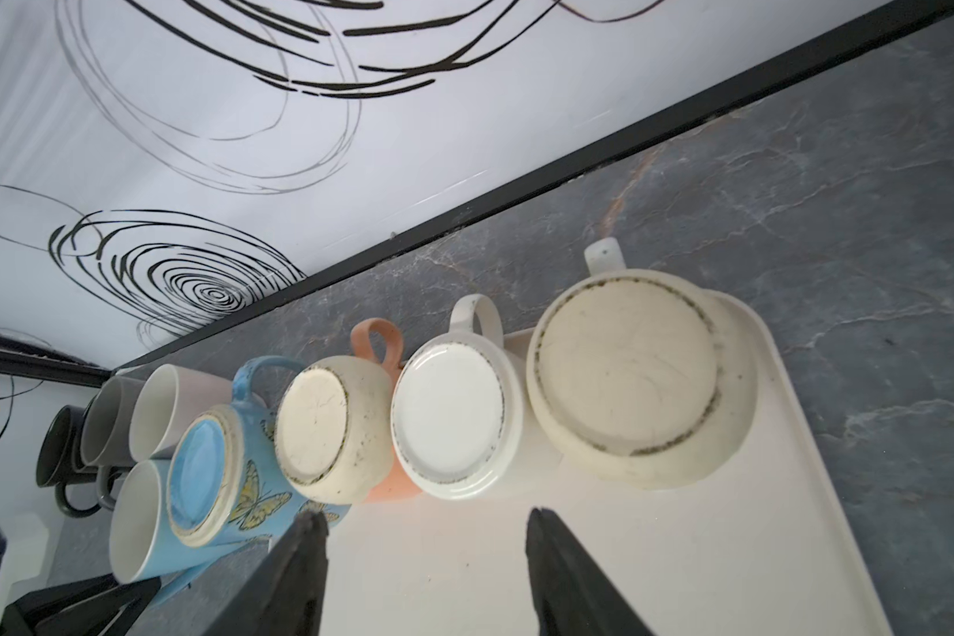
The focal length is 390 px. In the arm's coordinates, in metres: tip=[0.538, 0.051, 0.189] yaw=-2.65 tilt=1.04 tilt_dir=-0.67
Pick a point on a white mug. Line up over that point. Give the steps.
White mug: at (179, 392)
Where the gripper would land: (586, 513)
Offset right in the picture ≈ -0.303 m
Offset up in the picture ≈ 0.089 m
Picture right, in the arm's axes = (cos(yaw), sin(yaw)) = (cos(-2.65), sin(-2.65)) = (-0.882, -0.472)
Picture up, in the arm's axes = (-sin(yaw), cos(yaw)) = (0.472, -0.882)
Move = offset right × picture right + offset up × picture up = -0.303 × (-0.882, -0.472) + 0.089 × (0.472, -0.882) = (0.309, 0.065) m
Goal = tip + move = (0.538, 0.051) + (0.309, 0.065) = (0.847, 0.116) m
Length of the move = √(0.309² + 0.065²) = 0.316 m
Lined up to begin with (within 0.02 m)? 0.316 ≥ 0.02, so no
